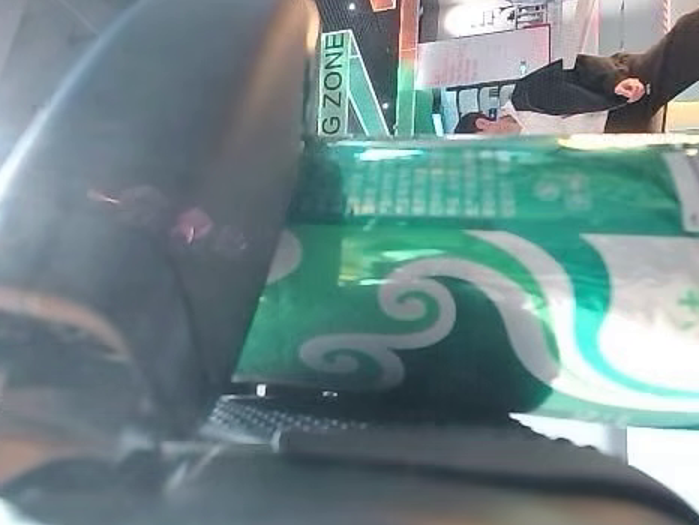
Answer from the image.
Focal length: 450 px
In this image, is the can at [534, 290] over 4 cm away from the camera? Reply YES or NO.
YES
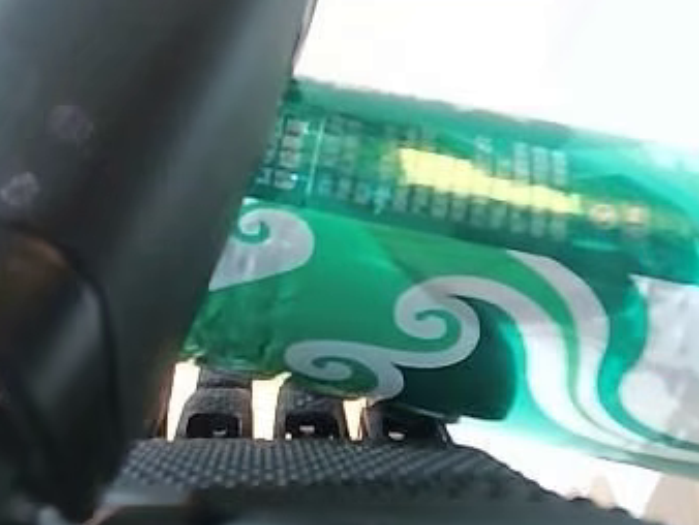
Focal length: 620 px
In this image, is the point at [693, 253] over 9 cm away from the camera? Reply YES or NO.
YES
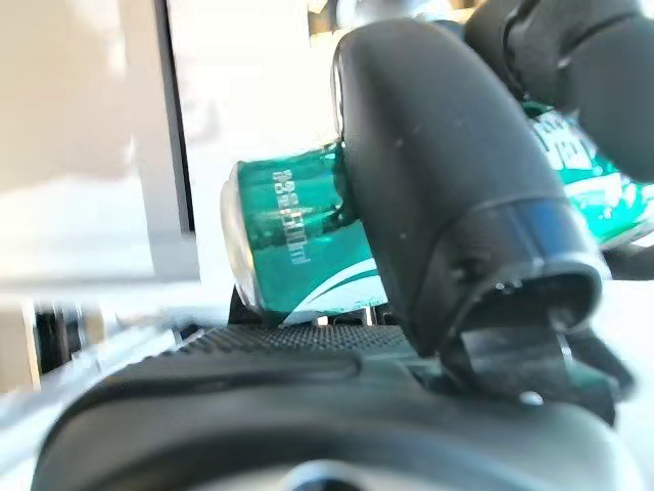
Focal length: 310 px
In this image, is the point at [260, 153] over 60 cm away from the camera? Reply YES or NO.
NO
